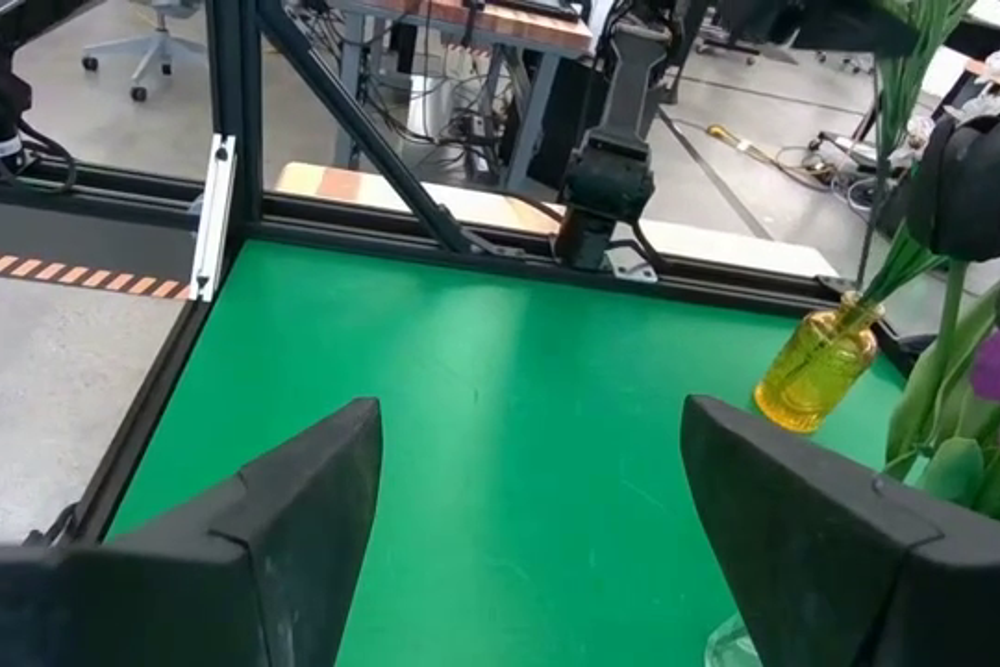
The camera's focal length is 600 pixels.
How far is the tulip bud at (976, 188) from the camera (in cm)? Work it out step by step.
True size ≈ 4.4 cm
Endpoints: (976, 117), (976, 260)
Size in pixels = 260 − 117 = 143 px
Depth = focal length × true size / size in pixels = 600 × 4.4 / 143 = 18.5 cm
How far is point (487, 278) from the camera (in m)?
0.639
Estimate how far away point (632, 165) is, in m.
0.585
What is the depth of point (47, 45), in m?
2.936
